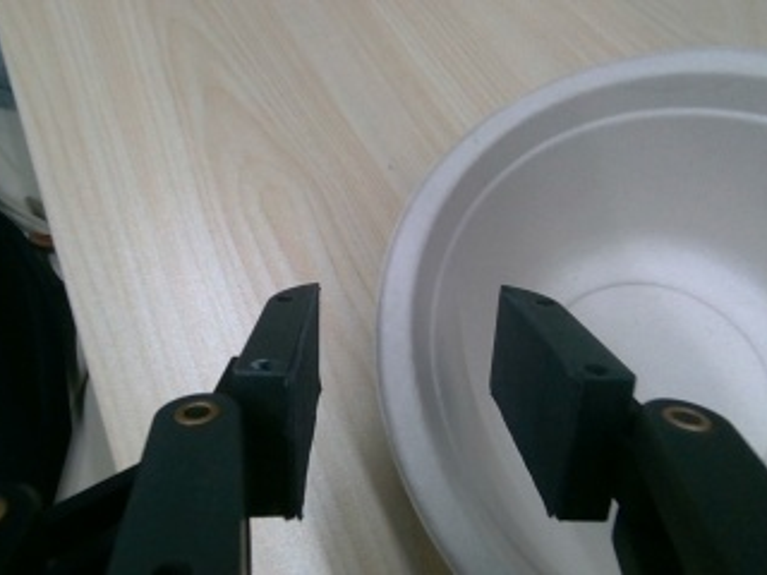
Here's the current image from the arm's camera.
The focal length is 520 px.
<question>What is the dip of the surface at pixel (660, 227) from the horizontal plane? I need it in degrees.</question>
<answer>~65°.</answer>
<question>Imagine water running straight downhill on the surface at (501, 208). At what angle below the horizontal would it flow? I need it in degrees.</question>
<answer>~61°.</answer>
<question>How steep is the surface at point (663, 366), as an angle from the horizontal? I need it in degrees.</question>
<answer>~0°.</answer>
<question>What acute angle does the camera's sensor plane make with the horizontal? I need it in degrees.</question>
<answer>~23°.</answer>
